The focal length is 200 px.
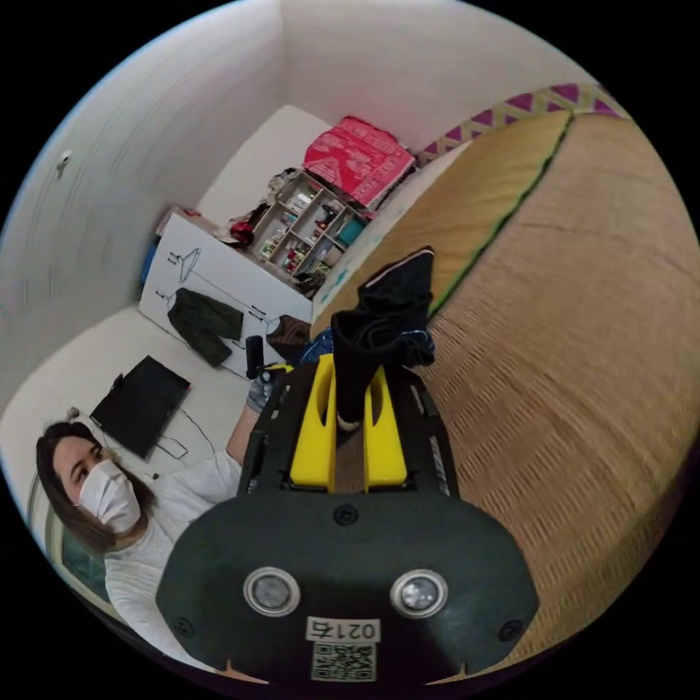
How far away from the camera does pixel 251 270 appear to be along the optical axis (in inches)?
75.83

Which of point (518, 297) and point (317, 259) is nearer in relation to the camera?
point (518, 297)

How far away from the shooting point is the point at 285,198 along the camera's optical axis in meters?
2.080

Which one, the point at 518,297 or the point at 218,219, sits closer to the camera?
the point at 518,297

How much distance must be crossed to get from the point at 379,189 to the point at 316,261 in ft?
3.876

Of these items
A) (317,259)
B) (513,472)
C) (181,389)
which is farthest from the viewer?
(317,259)

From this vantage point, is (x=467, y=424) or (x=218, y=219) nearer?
(x=467, y=424)

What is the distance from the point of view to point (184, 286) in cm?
181.1

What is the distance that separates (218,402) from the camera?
2.019 meters

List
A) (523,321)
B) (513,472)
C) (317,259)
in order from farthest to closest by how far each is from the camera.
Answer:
(317,259) → (523,321) → (513,472)

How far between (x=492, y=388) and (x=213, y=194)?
3505 mm

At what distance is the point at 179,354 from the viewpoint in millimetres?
2017

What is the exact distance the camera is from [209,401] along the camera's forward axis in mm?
1945

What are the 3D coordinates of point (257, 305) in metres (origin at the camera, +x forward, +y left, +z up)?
(2.124, 1.068, 0.547)

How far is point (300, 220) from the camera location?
2.246 m

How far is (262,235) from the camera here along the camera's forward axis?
232.5 cm

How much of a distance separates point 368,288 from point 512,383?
0.574 meters

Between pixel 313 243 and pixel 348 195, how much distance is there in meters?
0.730

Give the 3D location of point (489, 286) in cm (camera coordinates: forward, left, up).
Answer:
(34.7, -27.7, 13.8)

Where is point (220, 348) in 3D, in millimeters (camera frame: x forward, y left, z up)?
(2233, 1623, 82)

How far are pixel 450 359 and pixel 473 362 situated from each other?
0.165 ft

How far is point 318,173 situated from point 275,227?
2.935ft

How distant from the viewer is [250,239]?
203.6 centimetres
